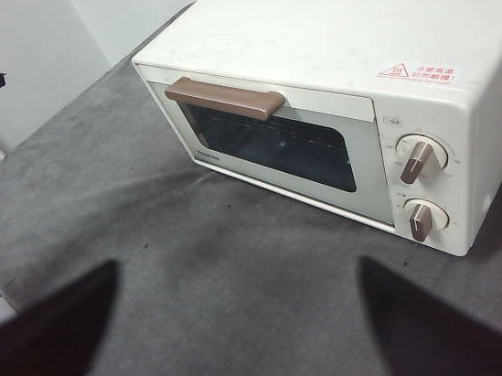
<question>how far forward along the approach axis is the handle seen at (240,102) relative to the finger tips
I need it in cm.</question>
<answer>approx. 25.6 cm</answer>
